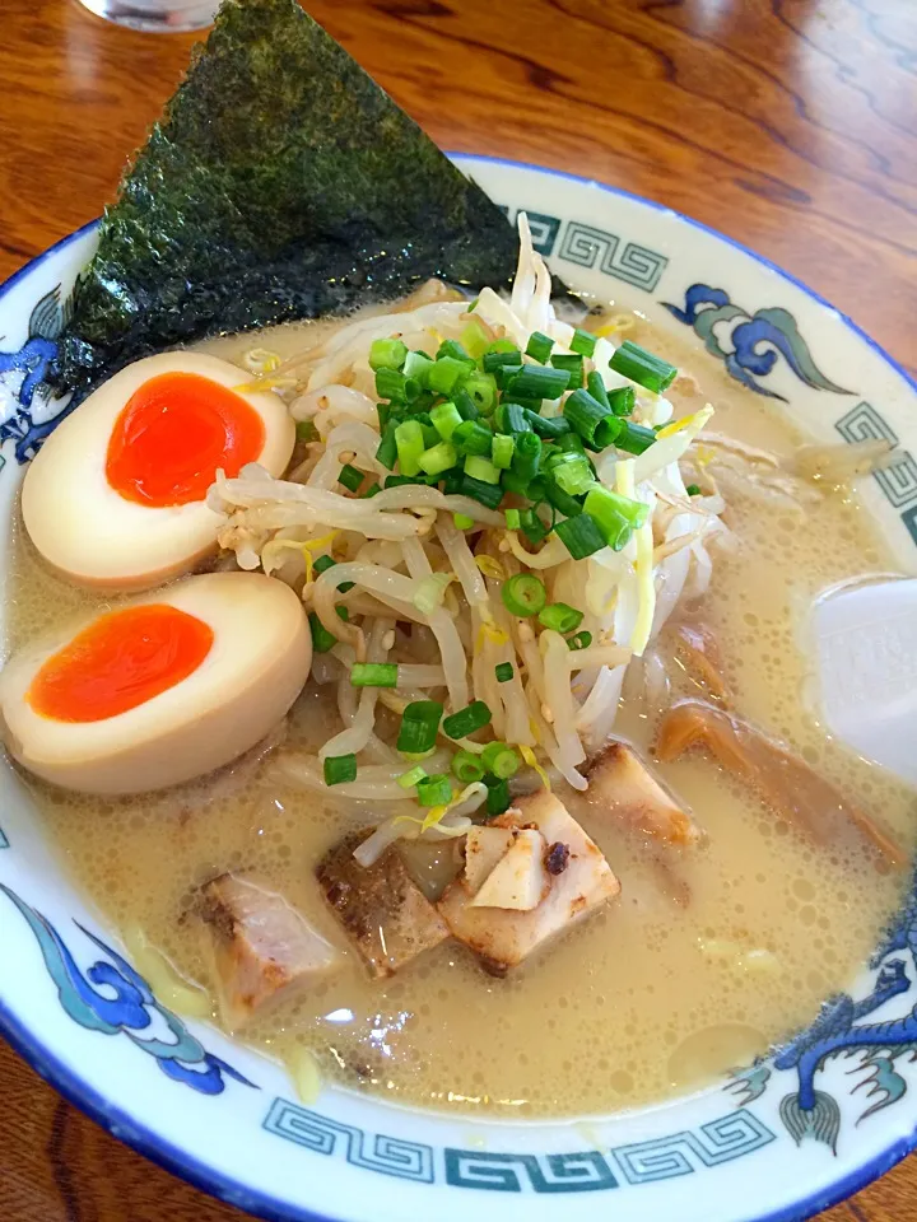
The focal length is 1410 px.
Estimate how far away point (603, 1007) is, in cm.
24.3
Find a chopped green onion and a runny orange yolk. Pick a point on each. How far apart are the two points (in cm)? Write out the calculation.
Chopped green onion: pixel (643, 367), depth ≈ 26.7 cm
Runny orange yolk: pixel (120, 663), depth ≈ 24.6 cm
Difference across the image ≈ 11.0 cm
Depth difference = 26.7 - 24.6 = 2.1 cm
Distance = √(difference across the image² + depth difference²) = √(11.0² + 2.1²) = 11.2 cm
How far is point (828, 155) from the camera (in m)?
0.39
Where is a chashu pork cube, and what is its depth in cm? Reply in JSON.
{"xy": [559, 901], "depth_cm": 24.3}
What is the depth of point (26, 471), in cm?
27.6
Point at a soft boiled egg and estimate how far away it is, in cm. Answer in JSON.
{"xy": [149, 470], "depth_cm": 27.0}
